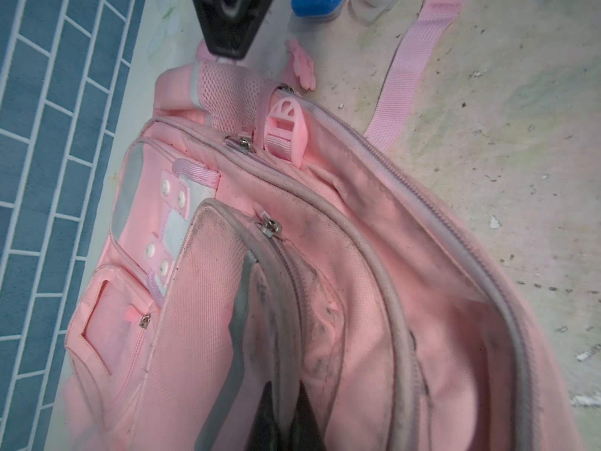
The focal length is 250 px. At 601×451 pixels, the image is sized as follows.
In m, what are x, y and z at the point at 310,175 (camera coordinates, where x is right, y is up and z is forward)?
(0.005, 0.027, 0.156)

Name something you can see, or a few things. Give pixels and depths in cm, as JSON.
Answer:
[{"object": "pink buckle", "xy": [284, 129], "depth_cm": 15.5}]

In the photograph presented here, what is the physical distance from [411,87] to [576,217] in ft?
0.397

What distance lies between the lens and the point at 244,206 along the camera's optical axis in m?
0.163

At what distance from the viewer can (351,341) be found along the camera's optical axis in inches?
4.26

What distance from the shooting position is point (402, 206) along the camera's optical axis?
0.115 meters

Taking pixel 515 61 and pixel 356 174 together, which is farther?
pixel 515 61

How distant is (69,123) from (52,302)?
0.278 meters

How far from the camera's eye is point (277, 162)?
0.158 meters

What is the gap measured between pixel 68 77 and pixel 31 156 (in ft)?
0.423

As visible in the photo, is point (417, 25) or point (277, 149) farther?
point (417, 25)

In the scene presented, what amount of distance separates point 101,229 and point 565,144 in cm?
52.5

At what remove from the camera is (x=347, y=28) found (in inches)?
9.18

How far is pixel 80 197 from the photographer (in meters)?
0.413

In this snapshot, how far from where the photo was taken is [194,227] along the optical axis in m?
0.163

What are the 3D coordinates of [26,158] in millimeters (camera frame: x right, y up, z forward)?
(-406, 94, 353)

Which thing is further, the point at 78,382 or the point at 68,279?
the point at 68,279

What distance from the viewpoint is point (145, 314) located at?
8.05 inches
